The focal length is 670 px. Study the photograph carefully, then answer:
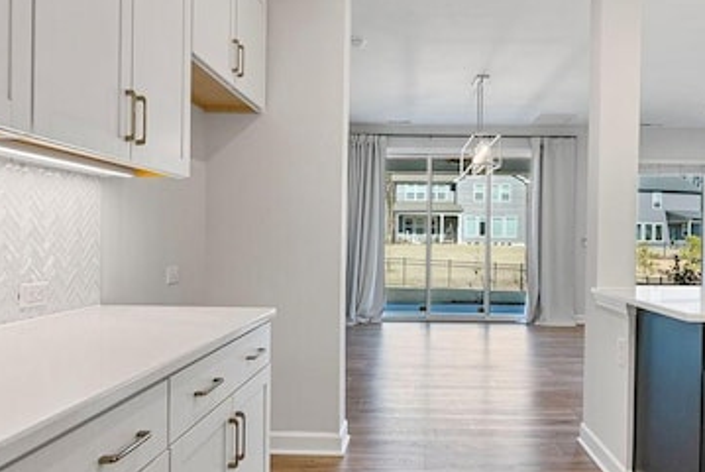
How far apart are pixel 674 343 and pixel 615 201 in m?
1.06

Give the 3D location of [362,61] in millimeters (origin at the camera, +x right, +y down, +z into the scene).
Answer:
(102, -1523, 5907)

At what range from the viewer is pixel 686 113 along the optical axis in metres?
7.84

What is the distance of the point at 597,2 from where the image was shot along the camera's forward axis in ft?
11.3

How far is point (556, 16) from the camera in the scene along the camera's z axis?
4.51 metres

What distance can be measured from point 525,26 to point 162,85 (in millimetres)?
3317

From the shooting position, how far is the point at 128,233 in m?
2.70

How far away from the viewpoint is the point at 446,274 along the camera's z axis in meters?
9.19

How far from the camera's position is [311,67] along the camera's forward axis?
11.5 ft

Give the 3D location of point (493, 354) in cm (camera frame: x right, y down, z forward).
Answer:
(139, 116, 639)

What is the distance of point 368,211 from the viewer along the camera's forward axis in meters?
8.87

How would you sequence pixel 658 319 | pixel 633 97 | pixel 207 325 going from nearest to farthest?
1. pixel 207 325
2. pixel 658 319
3. pixel 633 97

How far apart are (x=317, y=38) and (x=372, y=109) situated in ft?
14.9

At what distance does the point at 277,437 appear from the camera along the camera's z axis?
3492mm

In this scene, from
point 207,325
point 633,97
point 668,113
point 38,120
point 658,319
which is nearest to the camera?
point 38,120

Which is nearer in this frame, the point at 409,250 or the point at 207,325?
the point at 207,325

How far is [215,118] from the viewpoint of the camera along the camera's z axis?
3.54 m

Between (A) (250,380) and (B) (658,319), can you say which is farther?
(B) (658,319)

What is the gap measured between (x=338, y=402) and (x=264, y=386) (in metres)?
1.30

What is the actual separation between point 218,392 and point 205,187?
74.9 inches

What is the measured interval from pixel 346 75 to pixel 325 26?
0.27 m

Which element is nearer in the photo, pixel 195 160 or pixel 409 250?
pixel 195 160

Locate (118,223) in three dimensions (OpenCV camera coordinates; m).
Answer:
(-0.87, -0.05, 2.62)
